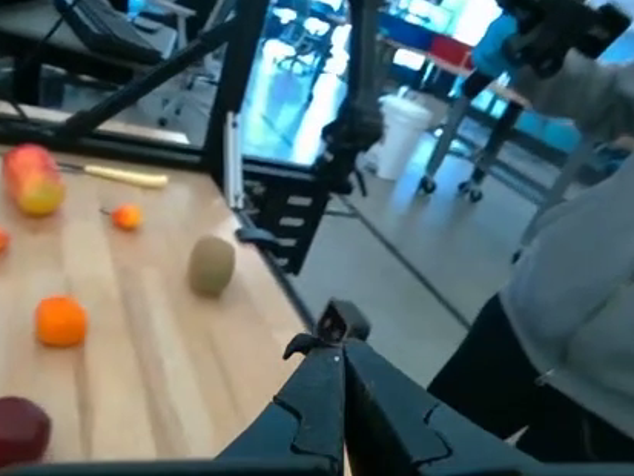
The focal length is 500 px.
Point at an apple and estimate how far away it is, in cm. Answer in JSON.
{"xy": [33, 177], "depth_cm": 52.9}
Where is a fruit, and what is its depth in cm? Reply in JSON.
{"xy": [2, 439], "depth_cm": 27.6}
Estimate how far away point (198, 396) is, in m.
0.401
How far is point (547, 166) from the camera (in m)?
4.320
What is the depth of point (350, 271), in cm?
267.2
